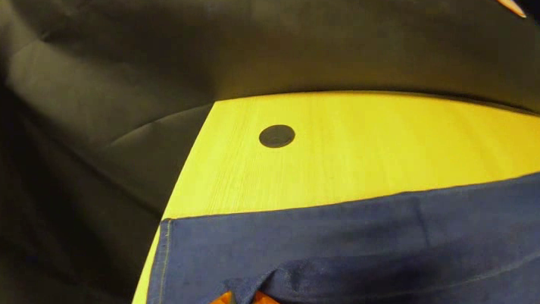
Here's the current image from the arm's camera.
**From the camera's point of view, how much farther is the table located at (x=380, y=144) than point (x=286, y=228), in millimetres? Leave out the unit.**
61

**What is the true 3D distance from the table located at (x=380, y=144) to point (x=208, y=223), in millimetres? Leave out the unit.**
184

**Ranking point (x=313, y=289) and point (x=188, y=227) by distance from the camera, which comes out farther?**
point (x=188, y=227)

